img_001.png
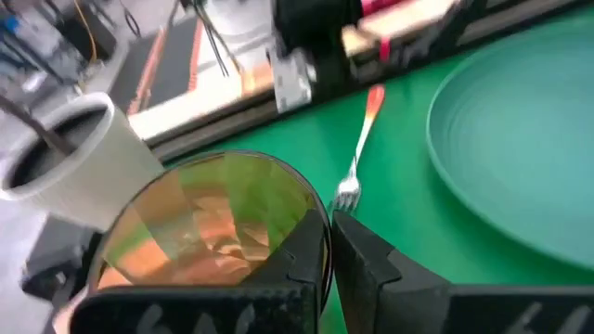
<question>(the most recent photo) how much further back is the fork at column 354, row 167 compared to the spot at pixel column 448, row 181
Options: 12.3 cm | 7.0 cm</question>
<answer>7.0 cm</answer>
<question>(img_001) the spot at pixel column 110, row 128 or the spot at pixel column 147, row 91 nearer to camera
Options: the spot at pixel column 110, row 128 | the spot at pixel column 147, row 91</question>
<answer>the spot at pixel column 110, row 128</answer>
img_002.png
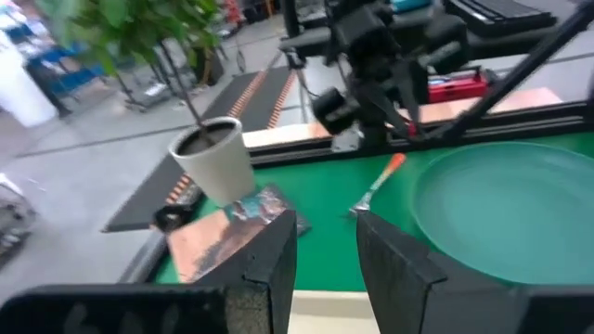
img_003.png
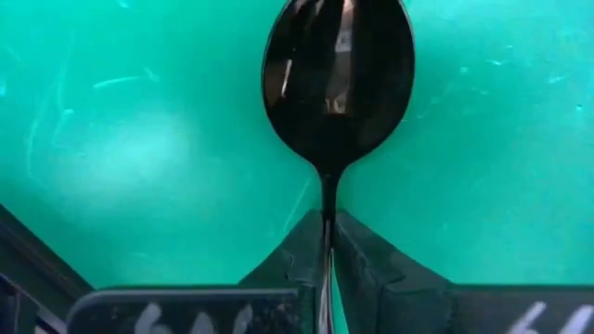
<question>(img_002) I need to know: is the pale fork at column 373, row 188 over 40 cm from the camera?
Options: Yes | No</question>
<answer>Yes</answer>
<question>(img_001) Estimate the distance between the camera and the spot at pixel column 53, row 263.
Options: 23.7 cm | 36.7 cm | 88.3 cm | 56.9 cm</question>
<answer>36.7 cm</answer>
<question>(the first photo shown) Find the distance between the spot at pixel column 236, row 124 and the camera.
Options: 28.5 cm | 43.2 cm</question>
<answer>43.2 cm</answer>
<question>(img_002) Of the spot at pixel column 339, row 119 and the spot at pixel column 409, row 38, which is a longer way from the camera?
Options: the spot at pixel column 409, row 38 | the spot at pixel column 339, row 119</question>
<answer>the spot at pixel column 409, row 38</answer>
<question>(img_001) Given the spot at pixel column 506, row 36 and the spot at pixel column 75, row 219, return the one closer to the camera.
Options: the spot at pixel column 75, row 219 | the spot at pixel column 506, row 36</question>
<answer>the spot at pixel column 75, row 219</answer>
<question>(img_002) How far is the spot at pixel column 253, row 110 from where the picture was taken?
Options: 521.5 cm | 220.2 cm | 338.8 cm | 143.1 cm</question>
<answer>338.8 cm</answer>
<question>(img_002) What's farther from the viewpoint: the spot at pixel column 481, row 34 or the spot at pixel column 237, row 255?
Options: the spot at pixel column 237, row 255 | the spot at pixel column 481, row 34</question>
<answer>the spot at pixel column 481, row 34</answer>
